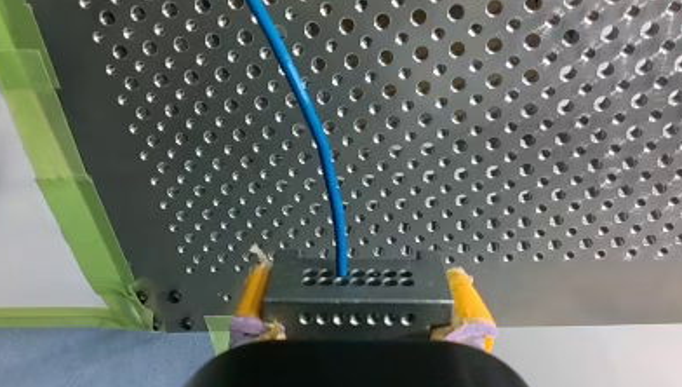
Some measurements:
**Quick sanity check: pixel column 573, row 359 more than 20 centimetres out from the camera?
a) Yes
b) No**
a

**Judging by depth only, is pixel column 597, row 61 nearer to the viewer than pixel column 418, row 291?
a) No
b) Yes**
a

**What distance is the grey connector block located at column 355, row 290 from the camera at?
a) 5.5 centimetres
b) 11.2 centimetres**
b

